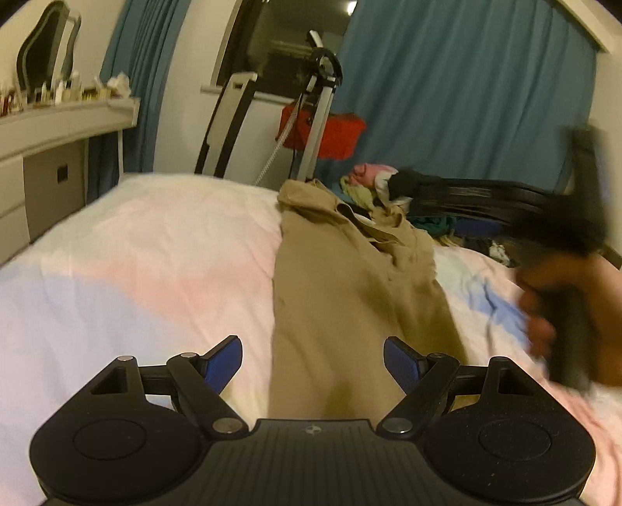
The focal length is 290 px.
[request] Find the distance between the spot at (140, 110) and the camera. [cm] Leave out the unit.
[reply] 122.9
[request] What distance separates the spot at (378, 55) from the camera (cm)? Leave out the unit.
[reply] 116.1
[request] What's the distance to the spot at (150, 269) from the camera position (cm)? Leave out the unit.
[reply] 26.2
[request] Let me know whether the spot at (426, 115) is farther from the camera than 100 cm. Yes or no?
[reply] yes
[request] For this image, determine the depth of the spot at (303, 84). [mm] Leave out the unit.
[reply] 927
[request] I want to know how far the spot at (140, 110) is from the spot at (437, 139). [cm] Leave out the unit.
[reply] 166.0
